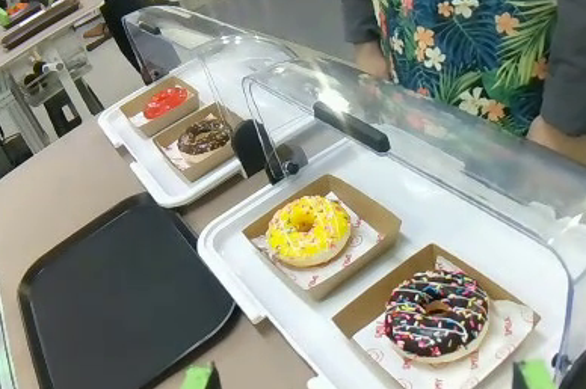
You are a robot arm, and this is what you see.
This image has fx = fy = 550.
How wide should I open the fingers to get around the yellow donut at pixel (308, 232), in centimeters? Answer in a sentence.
The physical width of the yellow donut at pixel (308, 232) comes out to 9.3 centimeters.
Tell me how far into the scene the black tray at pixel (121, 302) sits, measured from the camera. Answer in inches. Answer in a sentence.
Seen from the camera, the black tray at pixel (121, 302) lies at a depth of 25.2 inches.
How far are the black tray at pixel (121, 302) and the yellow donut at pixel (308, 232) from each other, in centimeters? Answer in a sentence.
The segment joining the black tray at pixel (121, 302) and the yellow donut at pixel (308, 232) has a length of 26.1 centimeters.
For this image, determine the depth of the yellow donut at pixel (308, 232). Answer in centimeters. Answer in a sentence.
From where the picture was taken, the yellow donut at pixel (308, 232) is about 59.8 centimeters away.
